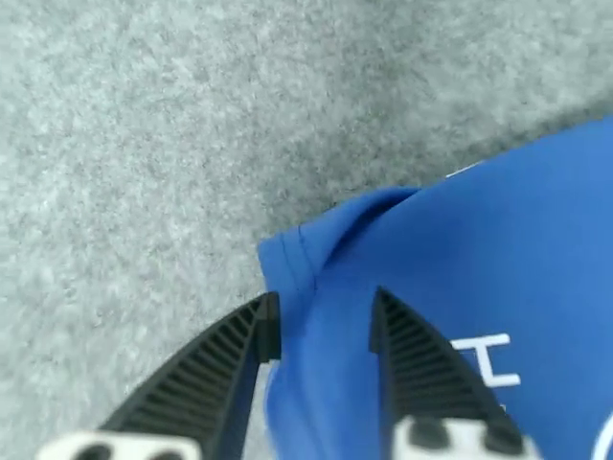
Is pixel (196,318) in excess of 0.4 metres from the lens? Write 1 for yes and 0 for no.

0

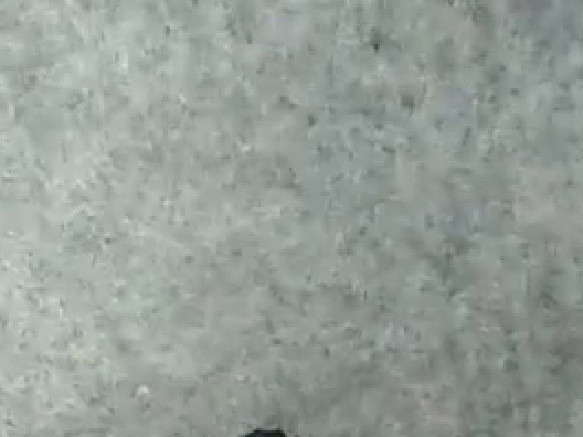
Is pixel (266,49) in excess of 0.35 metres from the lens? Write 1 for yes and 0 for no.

0

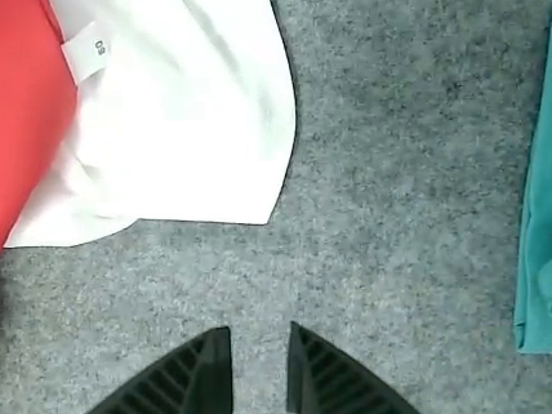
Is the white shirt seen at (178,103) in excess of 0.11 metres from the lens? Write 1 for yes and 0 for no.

1

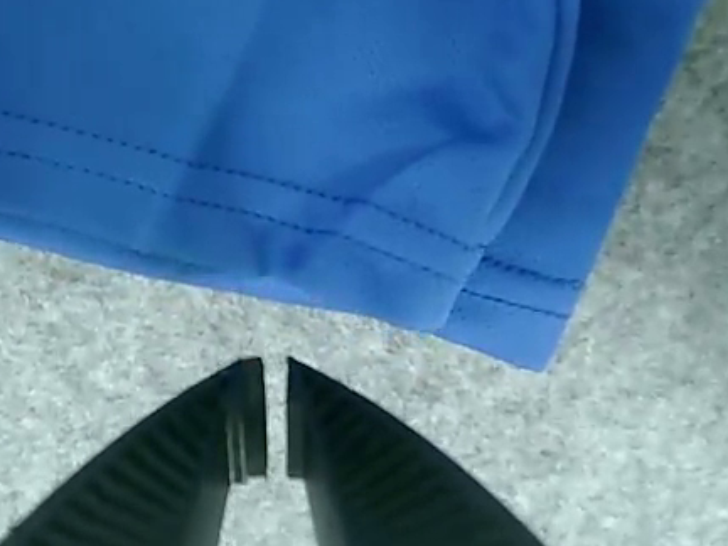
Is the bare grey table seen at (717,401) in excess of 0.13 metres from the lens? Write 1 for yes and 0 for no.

1

